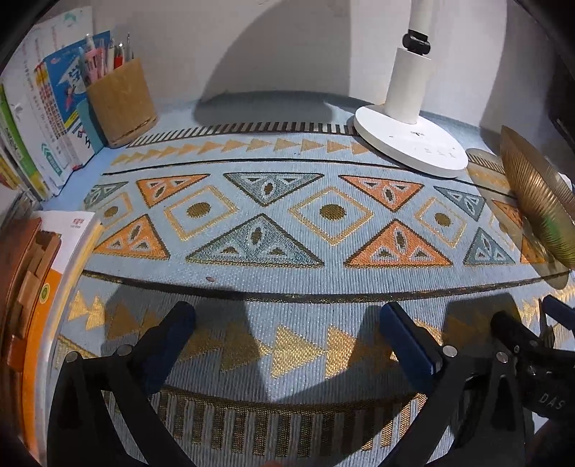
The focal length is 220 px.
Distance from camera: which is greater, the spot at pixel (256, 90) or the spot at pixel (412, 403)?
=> spot at pixel (256, 90)
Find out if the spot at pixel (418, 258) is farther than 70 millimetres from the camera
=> Yes.
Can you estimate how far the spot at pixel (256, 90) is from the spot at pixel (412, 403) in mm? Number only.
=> 398
